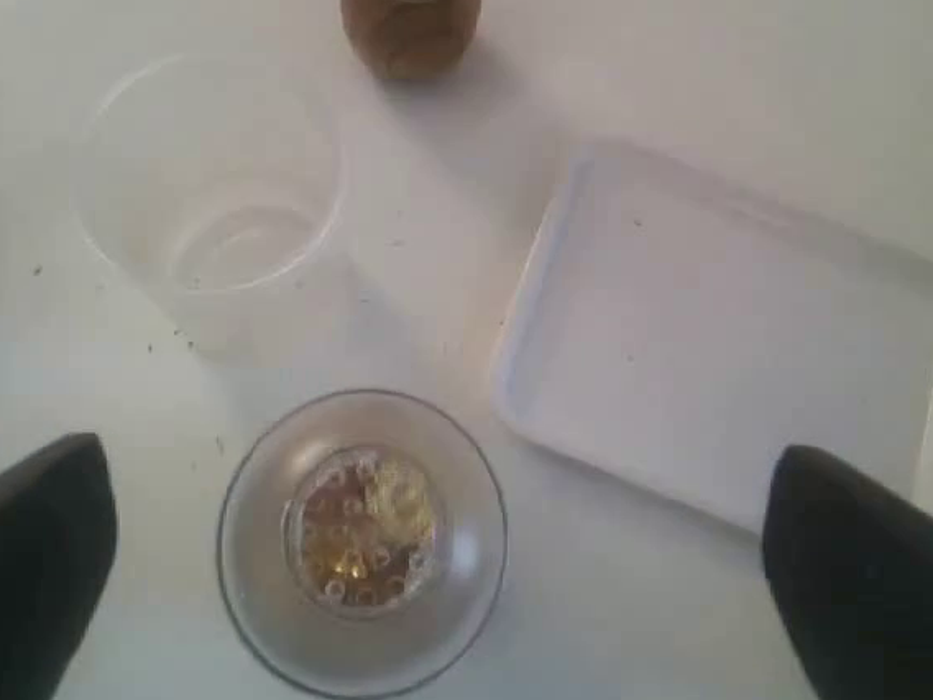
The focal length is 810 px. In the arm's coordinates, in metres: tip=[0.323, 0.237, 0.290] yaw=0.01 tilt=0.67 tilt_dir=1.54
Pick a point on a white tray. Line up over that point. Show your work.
White tray: at (702, 326)
Where the gripper would land: (401, 559)
Gap right in the image ≈ 0.153 m
Gap up in the image ≈ 0.119 m
Image right, in the arm's axes = (cos(yaw), sin(yaw)) = (cos(0.01), sin(0.01)) = (1.000, 0.010)
Image up, in the arm's axes = (-sin(yaw), cos(yaw)) = (-0.010, 1.000)
Move = gap right × image right + gap up × image up = 0.153 × (1.000, 0.010) + 0.119 × (-0.010, 1.000) = (0.152, 0.121) m
New position = tip + move = (0.323, 0.237) + (0.152, 0.121) = (0.475, 0.358) m
Length of the move = √(0.152² + 0.121²) = 0.194 m
Lined up already (within 0.02 m)? 0.194 ≥ 0.02, so no
